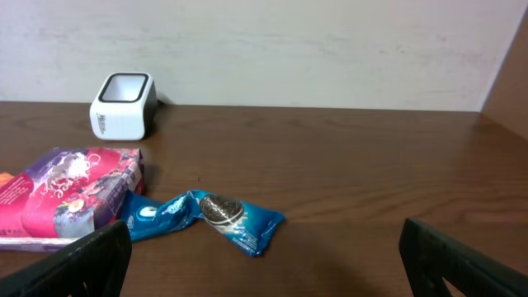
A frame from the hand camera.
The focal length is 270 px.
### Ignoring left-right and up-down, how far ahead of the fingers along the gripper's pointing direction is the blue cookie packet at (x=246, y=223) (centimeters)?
14.2

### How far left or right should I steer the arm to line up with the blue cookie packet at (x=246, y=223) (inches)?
left 0.6

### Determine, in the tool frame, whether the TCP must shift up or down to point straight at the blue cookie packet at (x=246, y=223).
down

